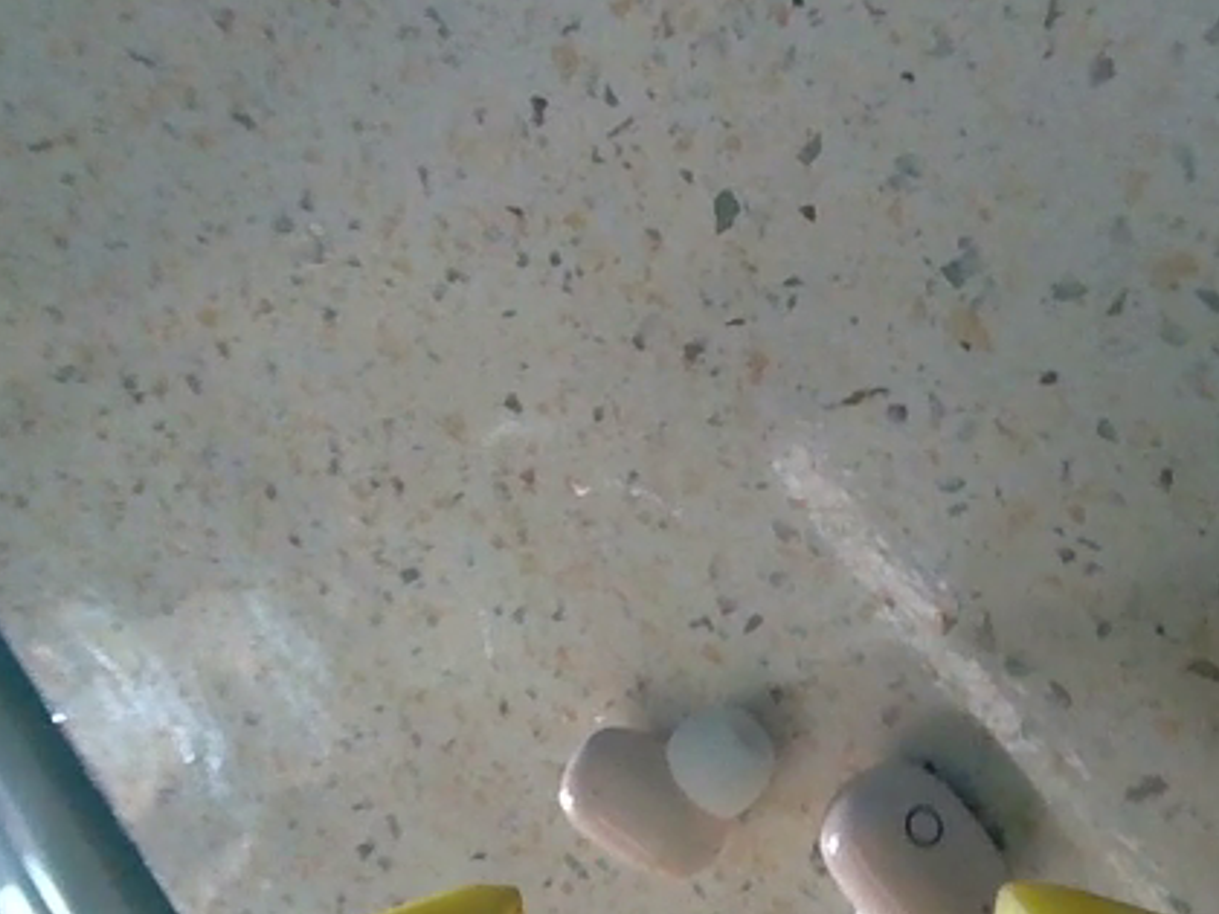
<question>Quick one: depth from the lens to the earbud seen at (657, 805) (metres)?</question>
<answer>0.132</answer>
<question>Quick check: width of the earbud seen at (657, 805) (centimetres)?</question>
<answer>1.9</answer>
